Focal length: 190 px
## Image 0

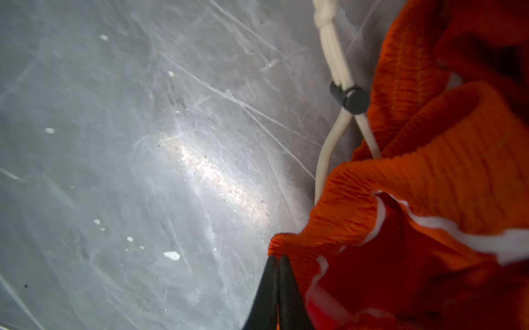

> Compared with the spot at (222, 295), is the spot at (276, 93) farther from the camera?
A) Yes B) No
B
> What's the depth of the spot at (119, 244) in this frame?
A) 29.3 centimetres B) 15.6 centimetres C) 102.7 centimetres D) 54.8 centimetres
B
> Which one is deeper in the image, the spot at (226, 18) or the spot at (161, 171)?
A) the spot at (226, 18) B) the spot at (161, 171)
B
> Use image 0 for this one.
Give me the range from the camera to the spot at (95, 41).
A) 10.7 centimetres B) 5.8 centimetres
A
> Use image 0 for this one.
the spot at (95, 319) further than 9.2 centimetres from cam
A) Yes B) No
A
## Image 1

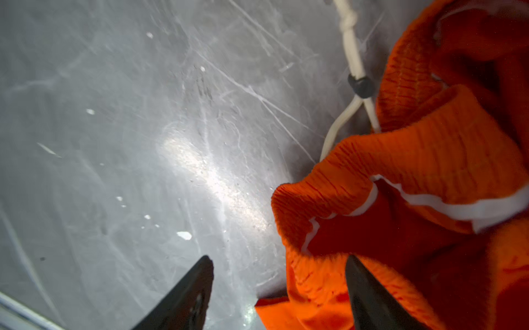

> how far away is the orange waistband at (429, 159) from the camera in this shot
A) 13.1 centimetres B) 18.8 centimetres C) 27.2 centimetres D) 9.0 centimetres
D
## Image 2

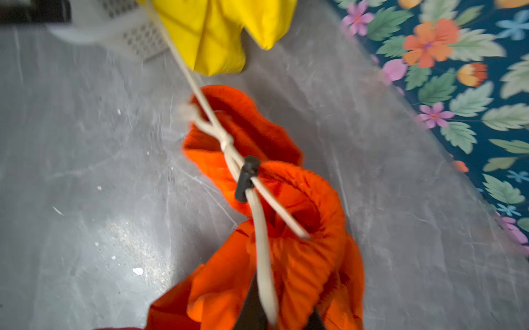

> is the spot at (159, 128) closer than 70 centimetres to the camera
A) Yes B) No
A
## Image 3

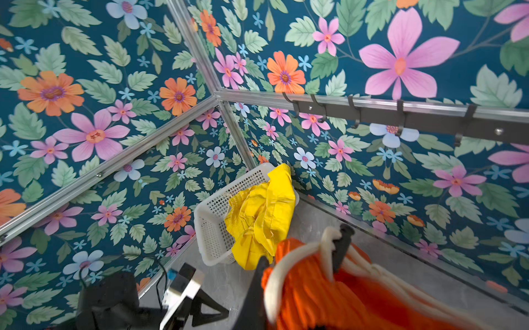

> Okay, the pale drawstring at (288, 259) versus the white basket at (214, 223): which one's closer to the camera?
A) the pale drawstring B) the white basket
A
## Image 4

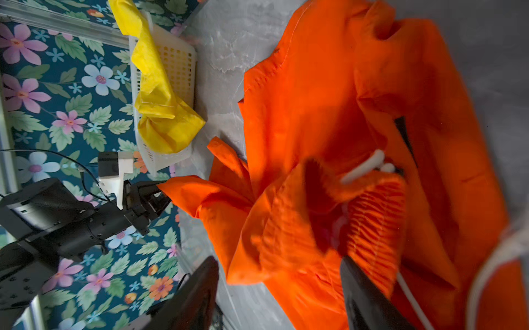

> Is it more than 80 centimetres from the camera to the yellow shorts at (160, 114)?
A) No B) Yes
A
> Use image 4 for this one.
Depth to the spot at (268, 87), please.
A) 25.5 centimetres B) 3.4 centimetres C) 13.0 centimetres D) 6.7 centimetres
A
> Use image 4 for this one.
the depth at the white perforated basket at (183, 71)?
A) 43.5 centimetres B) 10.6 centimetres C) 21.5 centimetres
A
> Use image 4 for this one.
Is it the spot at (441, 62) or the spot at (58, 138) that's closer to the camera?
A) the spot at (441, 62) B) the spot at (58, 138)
A
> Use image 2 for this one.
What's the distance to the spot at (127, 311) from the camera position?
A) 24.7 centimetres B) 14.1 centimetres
A
